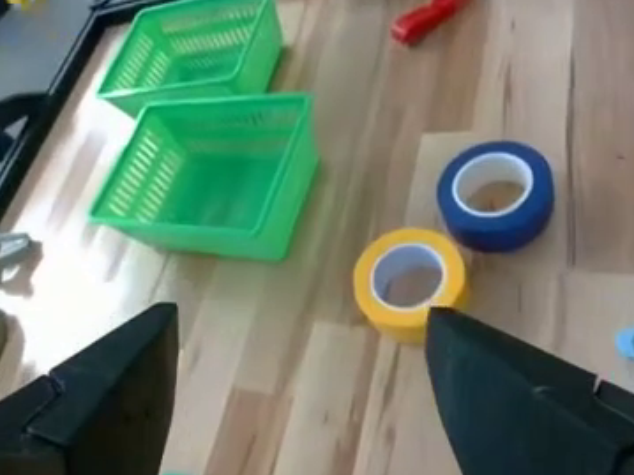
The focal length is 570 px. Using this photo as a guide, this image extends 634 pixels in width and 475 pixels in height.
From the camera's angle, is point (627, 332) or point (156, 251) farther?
point (156, 251)

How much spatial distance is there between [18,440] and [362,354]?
0.954 feet

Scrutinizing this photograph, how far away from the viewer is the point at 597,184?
34.3 cm

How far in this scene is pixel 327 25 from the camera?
52.1cm

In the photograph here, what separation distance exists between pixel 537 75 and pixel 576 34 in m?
0.041

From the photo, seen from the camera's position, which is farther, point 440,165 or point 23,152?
point 23,152

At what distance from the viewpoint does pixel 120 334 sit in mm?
88

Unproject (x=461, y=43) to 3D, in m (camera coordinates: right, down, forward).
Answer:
(0.108, -0.147, 0.447)

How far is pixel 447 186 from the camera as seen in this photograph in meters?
0.349

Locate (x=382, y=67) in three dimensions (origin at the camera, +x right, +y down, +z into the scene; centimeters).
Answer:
(5.0, -13.5, 46.4)

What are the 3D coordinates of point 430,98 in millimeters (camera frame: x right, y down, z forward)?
(80, -101, 428)

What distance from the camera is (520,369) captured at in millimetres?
81

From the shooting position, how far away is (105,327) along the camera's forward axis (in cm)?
42.2

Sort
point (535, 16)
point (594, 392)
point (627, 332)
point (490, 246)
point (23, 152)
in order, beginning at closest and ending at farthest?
1. point (594, 392)
2. point (627, 332)
3. point (490, 246)
4. point (535, 16)
5. point (23, 152)

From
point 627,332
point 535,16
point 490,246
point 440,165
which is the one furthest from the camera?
point 535,16

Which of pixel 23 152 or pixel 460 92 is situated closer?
pixel 460 92

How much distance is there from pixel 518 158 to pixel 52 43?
9.765 ft

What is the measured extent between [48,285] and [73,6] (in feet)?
9.630

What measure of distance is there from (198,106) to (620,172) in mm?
284

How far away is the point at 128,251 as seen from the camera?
0.458 meters

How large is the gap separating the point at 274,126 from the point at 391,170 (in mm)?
91

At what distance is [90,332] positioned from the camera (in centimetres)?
42.4

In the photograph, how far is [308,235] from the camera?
1.306ft
